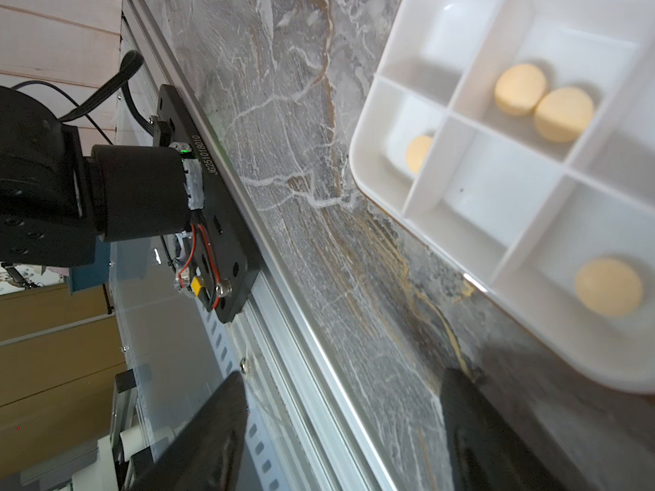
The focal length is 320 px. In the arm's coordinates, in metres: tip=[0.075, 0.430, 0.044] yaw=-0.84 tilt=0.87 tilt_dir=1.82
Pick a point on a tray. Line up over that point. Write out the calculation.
Tray: at (601, 164)
Spot straight below the gripper: (412, 349)
Error right in the image ≈ 0.050 m
Error up in the image ≈ 0.062 m
Image right, in the arm's axes = (cos(yaw), sin(yaw)) = (cos(-0.84), sin(-0.84)) = (0.667, -0.745)
Image up, in the arm's axes = (-sin(yaw), cos(yaw)) = (0.745, 0.667)
Move = error right × image right + error up × image up = 0.050 × (0.667, -0.745) + 0.062 × (0.745, 0.667) = (0.080, 0.004) m
New position = tip + move = (0.075, 0.430) + (0.080, 0.004) = (0.155, 0.434) m
Length of the move = √(0.080² + 0.004²) = 0.080 m
Lined up before moving (within 0.02 m)? 0.080 ≥ 0.02, so no
